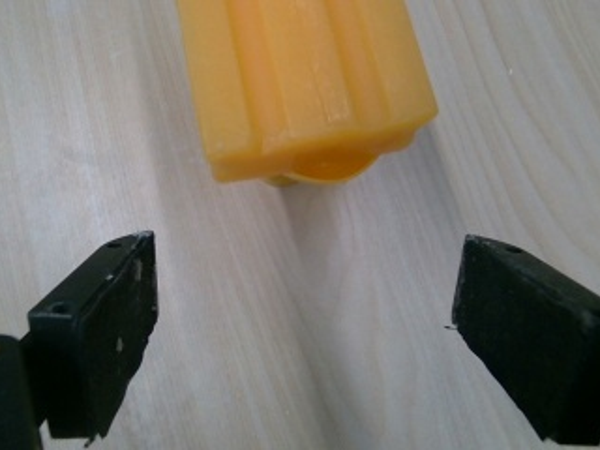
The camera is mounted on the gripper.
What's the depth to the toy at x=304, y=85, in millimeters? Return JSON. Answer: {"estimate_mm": 121}
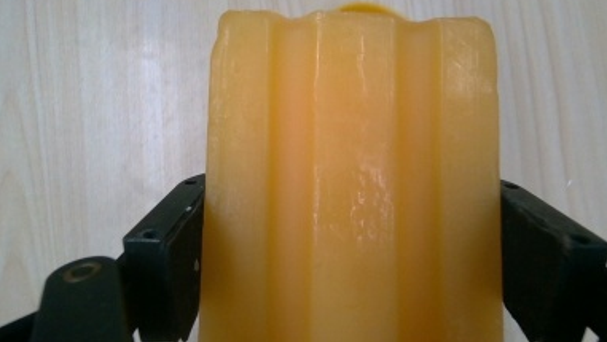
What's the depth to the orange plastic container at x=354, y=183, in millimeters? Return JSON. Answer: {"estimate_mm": 75}
